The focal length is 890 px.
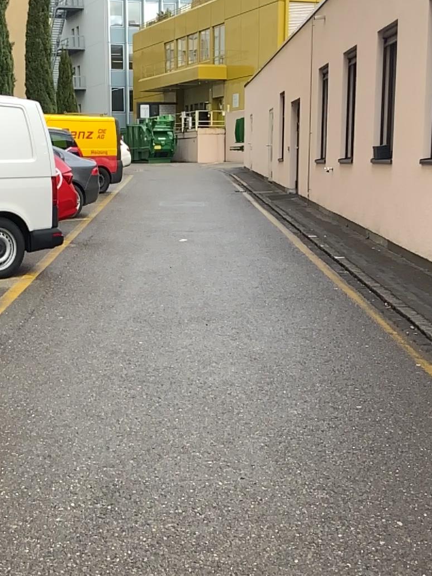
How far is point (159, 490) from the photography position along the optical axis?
12.6ft

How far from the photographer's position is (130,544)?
11.0 feet

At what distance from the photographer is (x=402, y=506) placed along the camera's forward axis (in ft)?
12.5

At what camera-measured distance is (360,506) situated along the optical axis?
12.4ft

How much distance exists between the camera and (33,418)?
4.60m

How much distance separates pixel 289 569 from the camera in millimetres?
3220

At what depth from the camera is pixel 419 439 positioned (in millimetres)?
4577

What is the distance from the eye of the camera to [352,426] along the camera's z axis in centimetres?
469

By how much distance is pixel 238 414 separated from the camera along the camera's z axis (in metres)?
4.80
